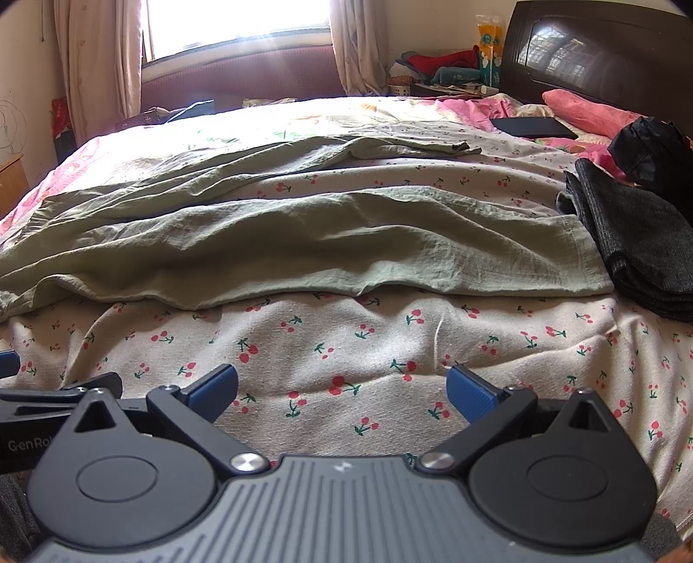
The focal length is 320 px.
Q: Is the point at (387,109) at a shallower depth than the point at (328,224)? Answer in JSON.
A: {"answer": false}
Q: Estimate how far from the lens the pink pillow is. (Unit: cm) Answer in JSON.
A: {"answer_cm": 48.9}
Q: Point to a dark flat case, then give the depth in cm. Answer in JSON.
A: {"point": [532, 127], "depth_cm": 67.2}
Q: I want the one farther from the camera, the point at (244,333) or the point at (390,84). Answer in JSON.
A: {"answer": "point at (390,84)"}
